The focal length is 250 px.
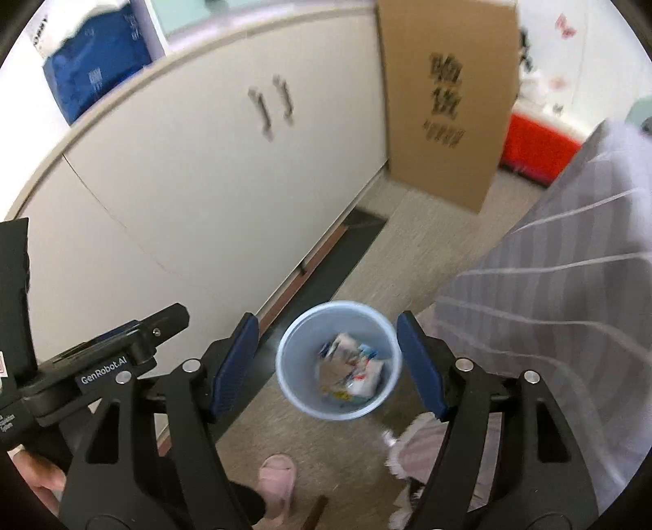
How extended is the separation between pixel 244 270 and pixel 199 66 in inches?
19.17

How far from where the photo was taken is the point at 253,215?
571mm

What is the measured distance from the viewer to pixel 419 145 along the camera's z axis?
33.90 inches

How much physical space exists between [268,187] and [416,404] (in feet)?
2.302

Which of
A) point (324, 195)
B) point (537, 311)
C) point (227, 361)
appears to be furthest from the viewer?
point (324, 195)

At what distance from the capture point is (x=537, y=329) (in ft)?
0.419

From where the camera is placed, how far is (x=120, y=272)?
334 millimetres

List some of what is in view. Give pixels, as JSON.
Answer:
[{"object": "pink slipper", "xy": [277, 478]}]

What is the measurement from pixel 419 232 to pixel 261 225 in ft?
1.957

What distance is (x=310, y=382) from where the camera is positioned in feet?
1.978

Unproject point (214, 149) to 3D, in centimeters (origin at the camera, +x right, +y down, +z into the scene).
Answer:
(-21.0, -19.0, 40.9)

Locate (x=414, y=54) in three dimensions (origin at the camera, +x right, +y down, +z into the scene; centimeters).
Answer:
(27.4, -62.0, 58.1)

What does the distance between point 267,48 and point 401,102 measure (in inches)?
22.02

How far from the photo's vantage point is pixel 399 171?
102.1 centimetres

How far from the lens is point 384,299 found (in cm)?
79.0

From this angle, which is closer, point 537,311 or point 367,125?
point 537,311

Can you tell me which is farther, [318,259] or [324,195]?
[318,259]

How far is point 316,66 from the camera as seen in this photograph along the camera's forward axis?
1.624 ft
